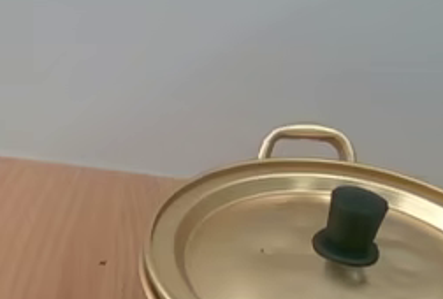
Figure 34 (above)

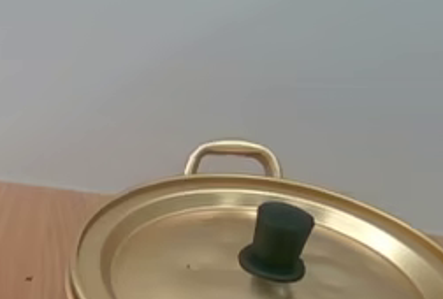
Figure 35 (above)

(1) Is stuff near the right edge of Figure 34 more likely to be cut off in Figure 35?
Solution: No
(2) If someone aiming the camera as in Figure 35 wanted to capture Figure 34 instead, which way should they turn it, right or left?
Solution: Left
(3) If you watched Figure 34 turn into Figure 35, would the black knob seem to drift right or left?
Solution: Left
